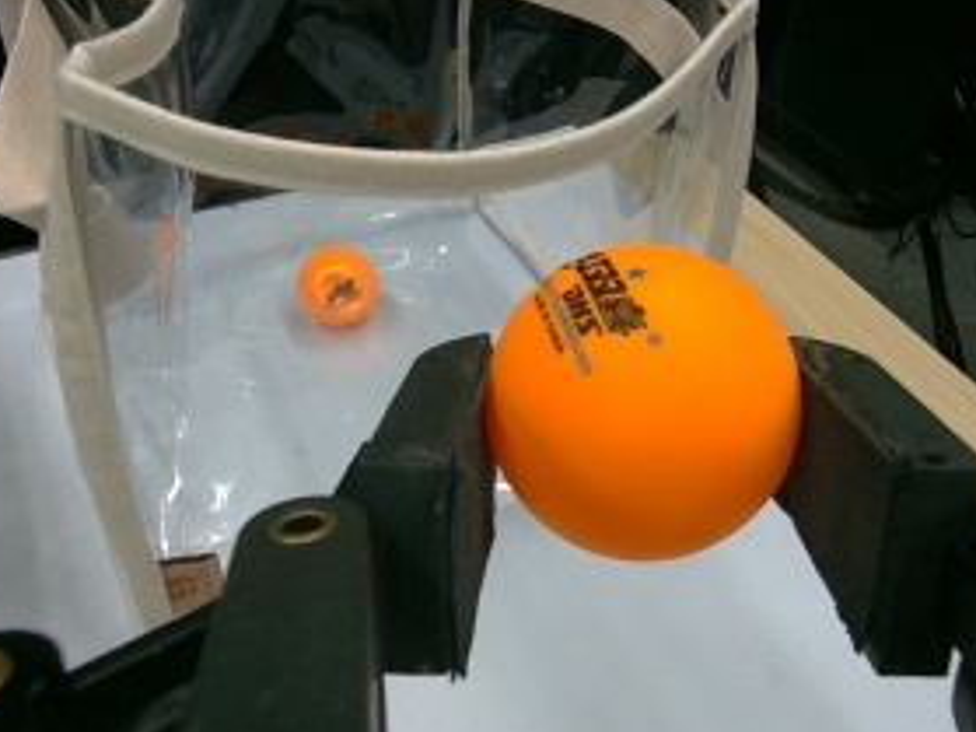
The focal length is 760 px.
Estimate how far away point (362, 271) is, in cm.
38.6
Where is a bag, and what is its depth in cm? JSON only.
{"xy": [449, 99], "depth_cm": 42.6}
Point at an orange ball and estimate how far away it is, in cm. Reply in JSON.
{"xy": [337, 278], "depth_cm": 38.1}
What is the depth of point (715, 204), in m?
0.29
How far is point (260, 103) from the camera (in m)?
0.39
